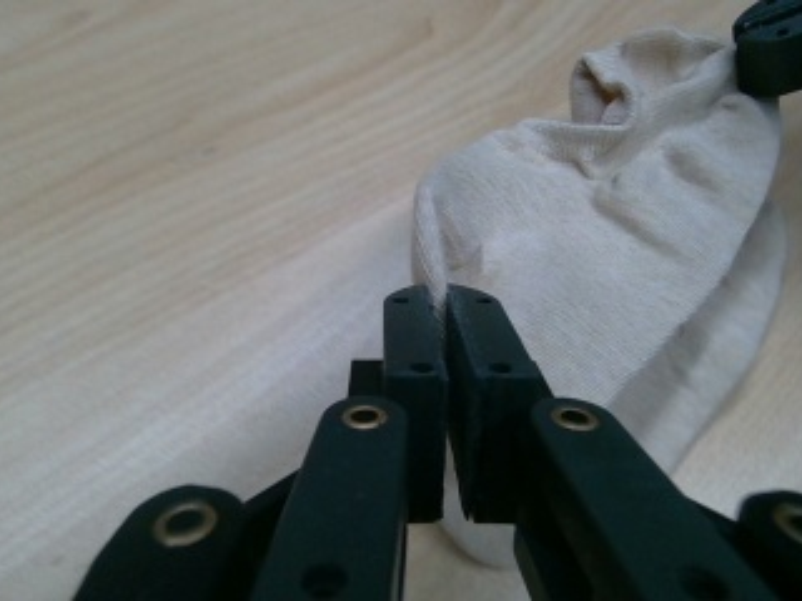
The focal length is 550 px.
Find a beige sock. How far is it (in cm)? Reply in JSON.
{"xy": [587, 216], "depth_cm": 16.2}
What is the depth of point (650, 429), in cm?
15.7
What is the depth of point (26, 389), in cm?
15.4
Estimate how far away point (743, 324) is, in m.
0.176
